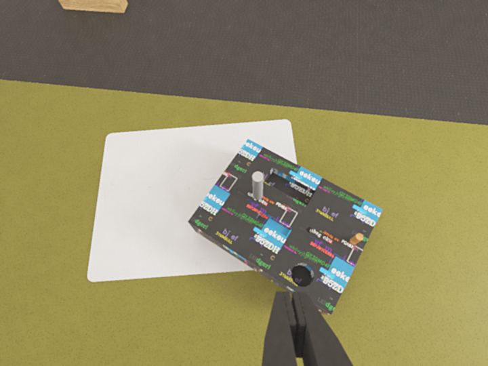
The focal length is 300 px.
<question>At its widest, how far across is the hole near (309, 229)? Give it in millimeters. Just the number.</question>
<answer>7</answer>
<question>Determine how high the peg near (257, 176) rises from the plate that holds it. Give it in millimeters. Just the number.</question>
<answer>58</answer>
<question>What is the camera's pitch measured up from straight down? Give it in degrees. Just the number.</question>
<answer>23</answer>
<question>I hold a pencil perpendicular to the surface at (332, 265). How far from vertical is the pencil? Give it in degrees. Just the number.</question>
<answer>0</answer>
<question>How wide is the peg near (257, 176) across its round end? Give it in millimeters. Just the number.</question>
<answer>12</answer>
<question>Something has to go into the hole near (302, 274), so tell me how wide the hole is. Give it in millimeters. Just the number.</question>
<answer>26</answer>
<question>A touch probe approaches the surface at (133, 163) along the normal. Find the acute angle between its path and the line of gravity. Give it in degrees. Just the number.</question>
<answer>0</answer>
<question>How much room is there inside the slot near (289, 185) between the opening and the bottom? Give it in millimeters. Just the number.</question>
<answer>13</answer>
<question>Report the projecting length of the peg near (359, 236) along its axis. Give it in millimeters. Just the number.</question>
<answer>23</answer>
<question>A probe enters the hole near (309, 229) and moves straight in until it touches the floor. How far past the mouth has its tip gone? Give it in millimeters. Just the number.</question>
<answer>3</answer>
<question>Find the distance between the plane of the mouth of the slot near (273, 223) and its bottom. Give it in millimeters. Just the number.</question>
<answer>3</answer>
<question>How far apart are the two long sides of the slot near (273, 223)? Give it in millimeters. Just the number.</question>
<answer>11</answer>
